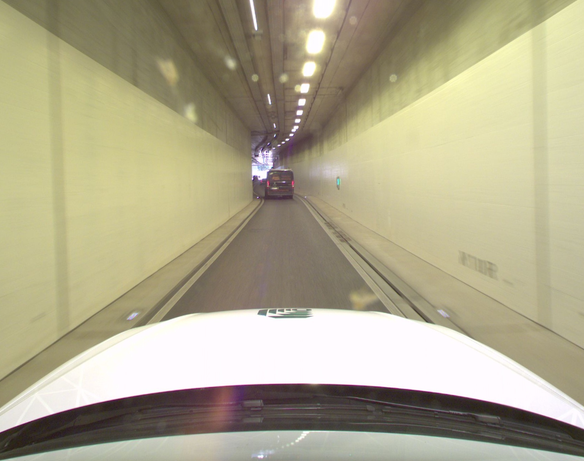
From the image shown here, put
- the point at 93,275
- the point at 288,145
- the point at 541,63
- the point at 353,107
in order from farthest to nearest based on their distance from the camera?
the point at 288,145
the point at 353,107
the point at 93,275
the point at 541,63

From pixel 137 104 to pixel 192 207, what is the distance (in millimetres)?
3408

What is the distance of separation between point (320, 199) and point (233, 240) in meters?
15.0

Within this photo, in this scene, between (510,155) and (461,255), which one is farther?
(461,255)

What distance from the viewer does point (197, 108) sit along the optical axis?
27.6 feet

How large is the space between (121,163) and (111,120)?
59cm

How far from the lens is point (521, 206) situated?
12.0 feet

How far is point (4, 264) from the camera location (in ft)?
8.69

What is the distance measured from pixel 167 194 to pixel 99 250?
2.47 meters

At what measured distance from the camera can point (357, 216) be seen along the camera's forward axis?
11799mm

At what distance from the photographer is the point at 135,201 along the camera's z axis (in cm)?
501

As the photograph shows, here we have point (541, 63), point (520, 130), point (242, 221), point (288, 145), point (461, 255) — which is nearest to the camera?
point (541, 63)

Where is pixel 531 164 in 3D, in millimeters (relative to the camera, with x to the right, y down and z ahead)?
(2483, -694, 3471)

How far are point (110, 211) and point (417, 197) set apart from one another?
5.31m

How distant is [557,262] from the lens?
3283 millimetres

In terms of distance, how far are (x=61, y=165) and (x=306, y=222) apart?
976 centimetres

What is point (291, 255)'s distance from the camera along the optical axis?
716 cm

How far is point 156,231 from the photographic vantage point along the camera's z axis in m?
5.81

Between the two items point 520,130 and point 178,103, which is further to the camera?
point 178,103

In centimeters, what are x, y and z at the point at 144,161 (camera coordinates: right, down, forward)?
(-244, -113, 523)

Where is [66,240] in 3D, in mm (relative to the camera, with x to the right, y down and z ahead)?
(-2367, 91, 3415)

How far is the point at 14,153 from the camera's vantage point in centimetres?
265

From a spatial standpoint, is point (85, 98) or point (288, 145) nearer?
point (85, 98)
